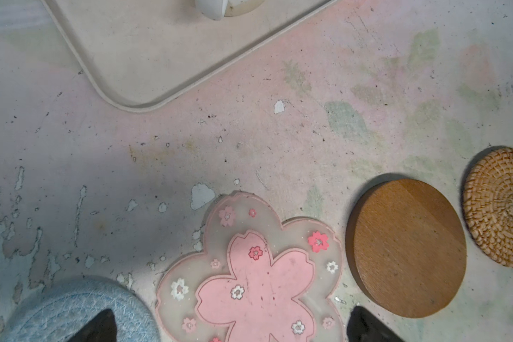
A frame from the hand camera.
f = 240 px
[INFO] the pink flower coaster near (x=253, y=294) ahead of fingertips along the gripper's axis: 7.1cm
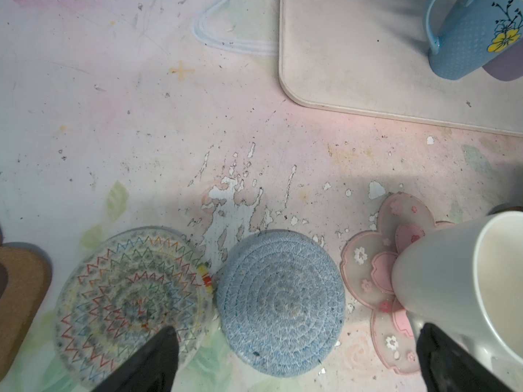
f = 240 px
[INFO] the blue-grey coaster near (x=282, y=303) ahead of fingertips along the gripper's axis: 8.2cm
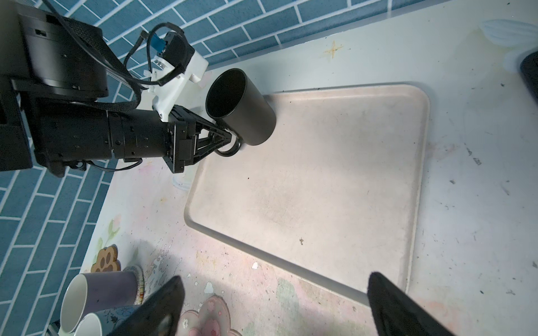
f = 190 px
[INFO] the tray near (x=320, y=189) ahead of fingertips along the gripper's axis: 18.2cm
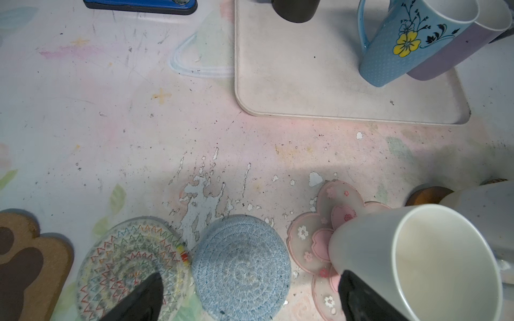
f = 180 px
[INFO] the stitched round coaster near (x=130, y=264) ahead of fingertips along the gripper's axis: 6.7cm
